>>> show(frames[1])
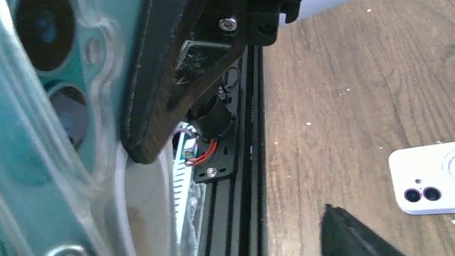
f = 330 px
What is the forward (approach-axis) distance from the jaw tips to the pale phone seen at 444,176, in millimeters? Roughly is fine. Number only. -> 207
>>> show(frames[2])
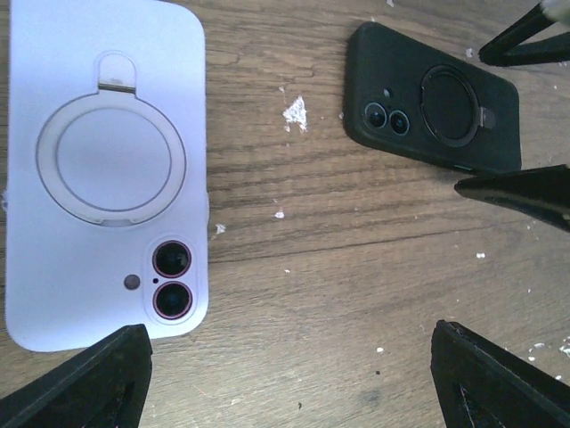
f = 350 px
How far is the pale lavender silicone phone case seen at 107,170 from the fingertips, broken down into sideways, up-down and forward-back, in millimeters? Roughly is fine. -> left 76, then up 28, then forward 67
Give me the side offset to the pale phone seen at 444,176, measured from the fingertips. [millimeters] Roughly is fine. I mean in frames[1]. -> right 220
